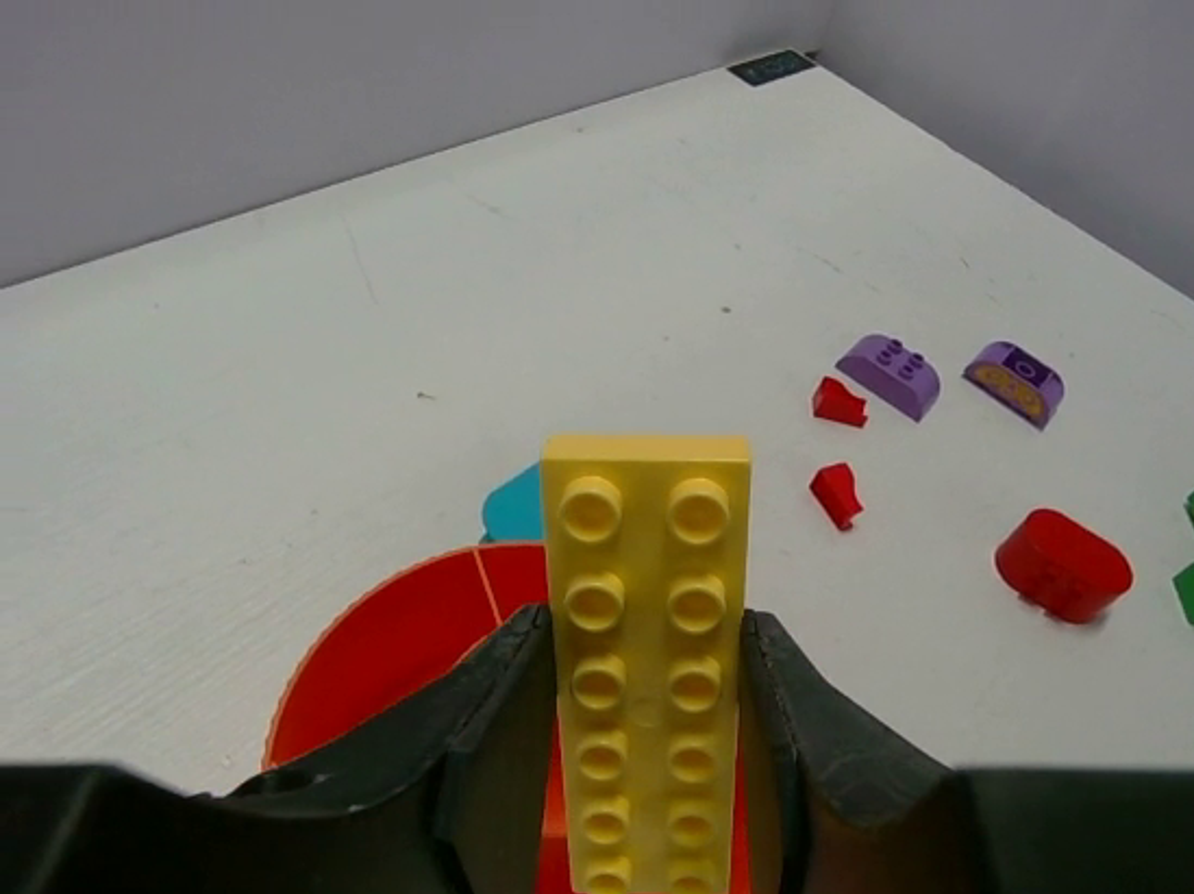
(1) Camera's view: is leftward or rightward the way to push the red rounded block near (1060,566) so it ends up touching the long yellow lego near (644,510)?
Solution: Leftward
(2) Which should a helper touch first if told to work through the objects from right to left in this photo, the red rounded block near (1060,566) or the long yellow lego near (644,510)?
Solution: The red rounded block
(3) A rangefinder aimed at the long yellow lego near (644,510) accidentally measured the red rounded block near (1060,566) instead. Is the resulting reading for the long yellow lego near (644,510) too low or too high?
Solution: Too high
